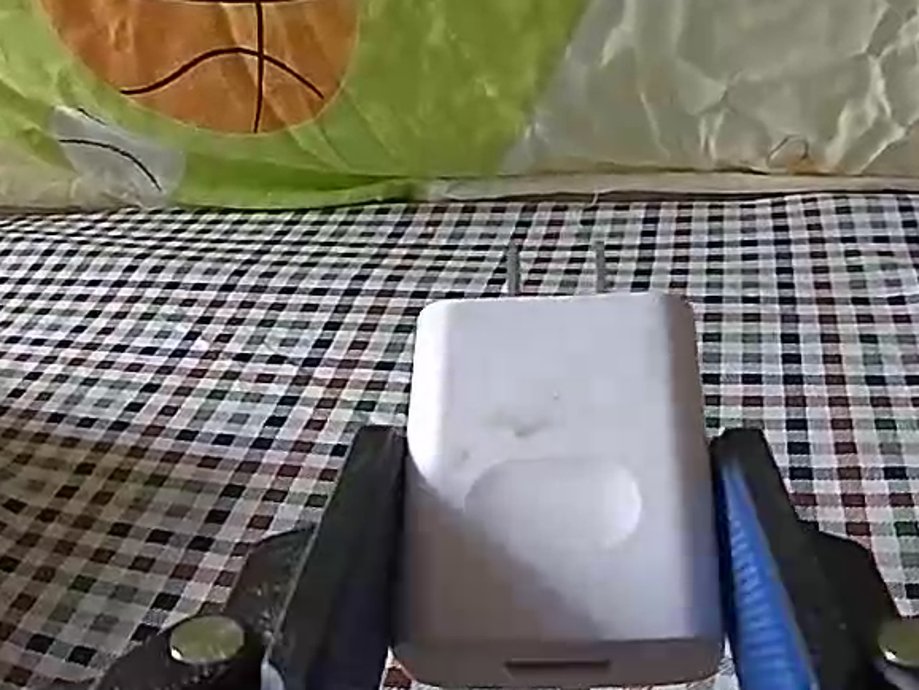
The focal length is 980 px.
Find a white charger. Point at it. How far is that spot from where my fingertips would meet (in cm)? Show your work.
Where the fingertips would meet: at (560, 471), depth ≈ 12.9 cm
White charger: at (562, 515), depth ≈ 10.6 cm
Ahead = object depth - fingertip depth = 10.6 - 12.9 = -2.3 cm
Right of the fingertips ≈ 0.0 cm
Down from the fingertips ≈ -0.1 cm
Distance = sqrt(ahead^2 + right^2 + down^2) = sqrt((-2.3)^2 + 0.0^2 + (-0.1)^2) = 2.3 cm
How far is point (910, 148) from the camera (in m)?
0.417
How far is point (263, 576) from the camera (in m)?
0.091
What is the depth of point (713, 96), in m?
0.415
